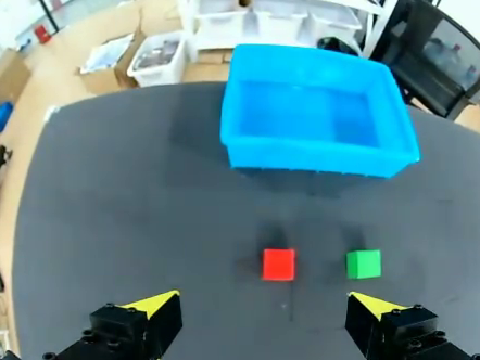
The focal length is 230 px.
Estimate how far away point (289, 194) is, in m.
0.272
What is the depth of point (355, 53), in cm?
101.5
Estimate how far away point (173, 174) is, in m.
0.270
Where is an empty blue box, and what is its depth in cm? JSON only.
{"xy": [319, 155], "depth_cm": 23.7}
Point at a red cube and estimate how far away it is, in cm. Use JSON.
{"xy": [278, 262], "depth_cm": 22.4}
